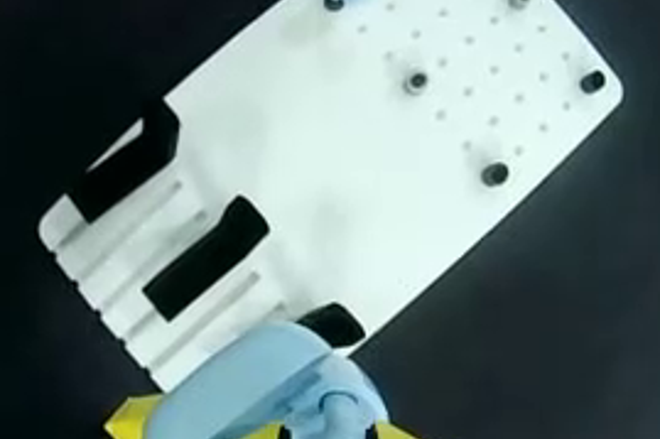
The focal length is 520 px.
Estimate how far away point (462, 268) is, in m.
0.26
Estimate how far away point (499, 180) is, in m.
0.25
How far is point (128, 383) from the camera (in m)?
0.25
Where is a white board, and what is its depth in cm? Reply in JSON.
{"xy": [364, 170], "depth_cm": 25.2}
